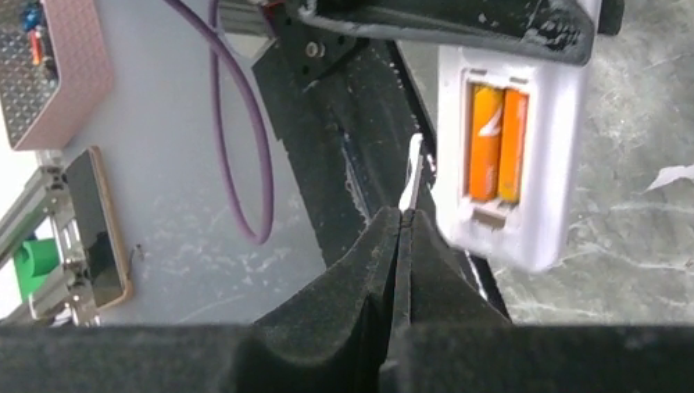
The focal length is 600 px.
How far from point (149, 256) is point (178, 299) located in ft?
0.202

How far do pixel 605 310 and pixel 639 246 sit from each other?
0.038m

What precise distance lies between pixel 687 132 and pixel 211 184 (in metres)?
0.388

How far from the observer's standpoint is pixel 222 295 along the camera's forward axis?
1.762 ft

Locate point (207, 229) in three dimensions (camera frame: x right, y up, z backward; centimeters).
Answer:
(-11.9, -2.7, -54.6)

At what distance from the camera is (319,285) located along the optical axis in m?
0.097

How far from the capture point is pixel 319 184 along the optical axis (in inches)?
17.06

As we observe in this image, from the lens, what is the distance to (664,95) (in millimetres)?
262

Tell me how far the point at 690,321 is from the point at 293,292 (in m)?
0.281

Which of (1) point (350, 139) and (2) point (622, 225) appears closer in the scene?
(2) point (622, 225)

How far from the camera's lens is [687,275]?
0.867ft

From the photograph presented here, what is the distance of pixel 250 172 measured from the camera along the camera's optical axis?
19.40 inches

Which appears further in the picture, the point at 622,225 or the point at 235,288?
the point at 235,288

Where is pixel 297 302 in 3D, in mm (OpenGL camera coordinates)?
(-7, -15, -92)

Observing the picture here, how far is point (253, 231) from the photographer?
1.633 ft

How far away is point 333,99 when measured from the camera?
41.6 cm

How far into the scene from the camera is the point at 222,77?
508mm

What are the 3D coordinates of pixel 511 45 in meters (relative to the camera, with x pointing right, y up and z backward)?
(0.046, 0.042, -0.161)

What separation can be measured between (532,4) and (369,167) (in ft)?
0.832

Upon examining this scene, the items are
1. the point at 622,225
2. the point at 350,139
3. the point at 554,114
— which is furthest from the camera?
the point at 350,139

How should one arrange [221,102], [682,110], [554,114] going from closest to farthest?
[554,114]
[682,110]
[221,102]

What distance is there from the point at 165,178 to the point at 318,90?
0.754 ft

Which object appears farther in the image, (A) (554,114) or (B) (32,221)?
(B) (32,221)
